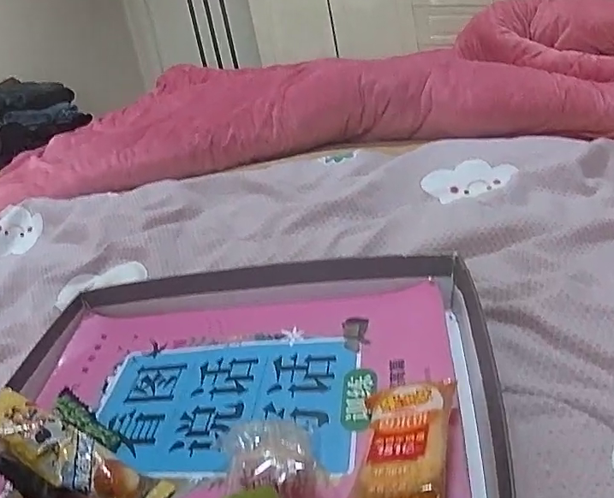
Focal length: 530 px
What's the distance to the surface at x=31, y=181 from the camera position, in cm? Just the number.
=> 77
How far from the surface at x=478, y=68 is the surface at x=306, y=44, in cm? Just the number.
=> 199
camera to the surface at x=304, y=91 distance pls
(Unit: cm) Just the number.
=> 79
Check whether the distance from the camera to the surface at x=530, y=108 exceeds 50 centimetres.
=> yes
